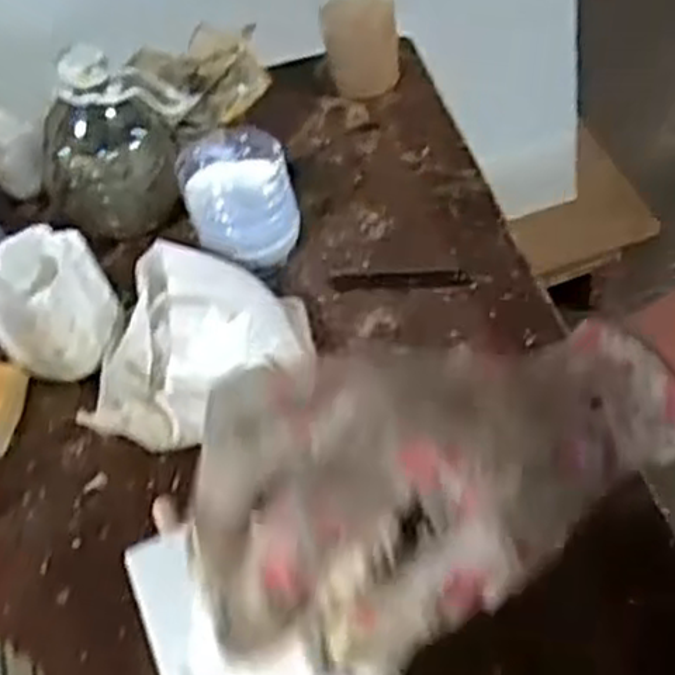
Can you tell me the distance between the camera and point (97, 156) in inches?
28.46

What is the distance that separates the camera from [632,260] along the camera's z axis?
5.321 ft

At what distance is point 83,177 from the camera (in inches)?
28.66

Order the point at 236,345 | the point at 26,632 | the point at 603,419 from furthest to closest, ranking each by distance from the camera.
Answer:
the point at 236,345
the point at 26,632
the point at 603,419

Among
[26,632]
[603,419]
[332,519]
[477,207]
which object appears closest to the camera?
[332,519]

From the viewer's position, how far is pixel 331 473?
0.27m

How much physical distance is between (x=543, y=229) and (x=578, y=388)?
1.30 metres

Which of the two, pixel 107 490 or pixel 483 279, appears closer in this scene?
pixel 107 490

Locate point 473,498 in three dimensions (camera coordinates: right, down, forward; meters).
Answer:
(0.037, 0.044, 0.272)

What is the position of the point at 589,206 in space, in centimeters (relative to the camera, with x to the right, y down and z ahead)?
(40.0, -20.9, 159.8)

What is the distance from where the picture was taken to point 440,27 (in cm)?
168.1

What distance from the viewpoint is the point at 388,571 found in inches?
11.23

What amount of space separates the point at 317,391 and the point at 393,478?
4.0 centimetres

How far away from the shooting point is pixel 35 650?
0.57 meters

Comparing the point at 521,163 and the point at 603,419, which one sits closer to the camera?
the point at 603,419

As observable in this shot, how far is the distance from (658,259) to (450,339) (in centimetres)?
109.8

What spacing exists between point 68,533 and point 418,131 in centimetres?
39.5

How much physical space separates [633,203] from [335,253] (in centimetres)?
101.8

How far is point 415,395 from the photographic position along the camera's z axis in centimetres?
28.6

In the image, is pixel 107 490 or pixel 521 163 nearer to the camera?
pixel 107 490

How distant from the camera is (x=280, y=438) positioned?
28.5 cm

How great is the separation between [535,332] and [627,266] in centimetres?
102.9

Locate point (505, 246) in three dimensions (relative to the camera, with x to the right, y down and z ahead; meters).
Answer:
(0.117, -0.063, 0.701)
